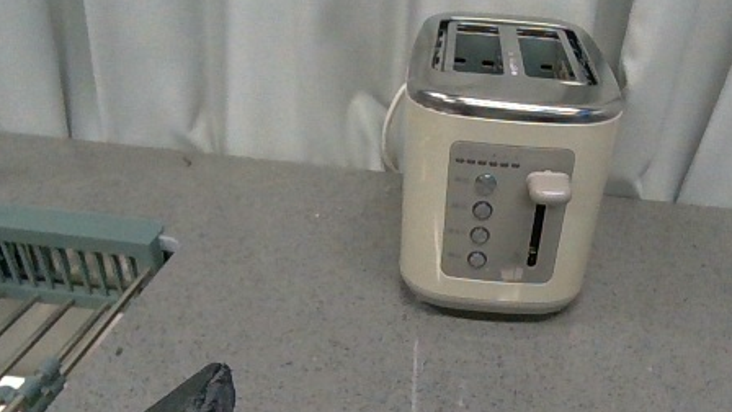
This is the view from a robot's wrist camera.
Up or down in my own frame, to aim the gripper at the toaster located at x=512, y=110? down
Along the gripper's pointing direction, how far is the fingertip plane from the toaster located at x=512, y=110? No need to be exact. approx. 0.33 m
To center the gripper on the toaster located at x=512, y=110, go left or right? right
